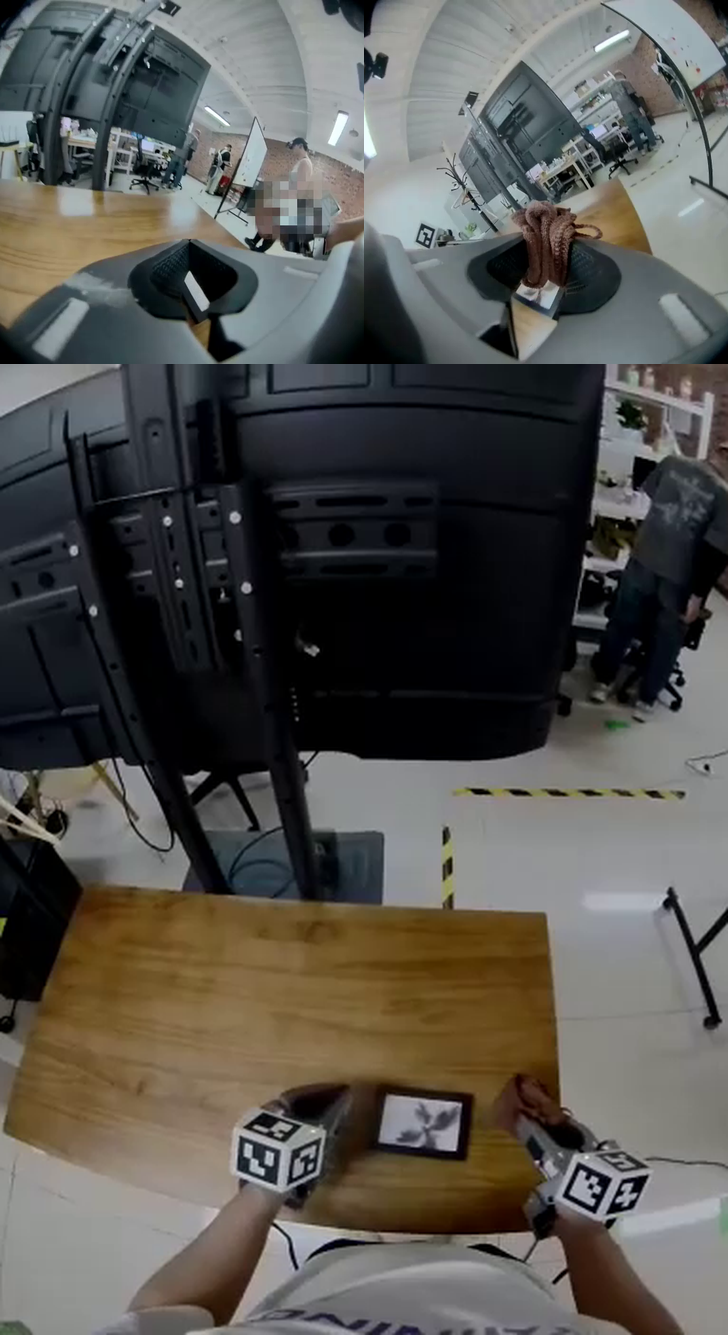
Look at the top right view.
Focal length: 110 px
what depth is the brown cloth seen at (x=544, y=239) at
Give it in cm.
The brown cloth seen at (x=544, y=239) sits about 9 cm away.
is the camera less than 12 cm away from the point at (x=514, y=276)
Yes
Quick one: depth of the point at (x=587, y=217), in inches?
Around 13 in.
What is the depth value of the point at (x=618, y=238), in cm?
Roughly 19 cm.
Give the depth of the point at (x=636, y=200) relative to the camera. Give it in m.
Somewhere near 1.07 m.
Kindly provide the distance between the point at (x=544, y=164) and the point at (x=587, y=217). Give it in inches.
They're about 112 in apart.
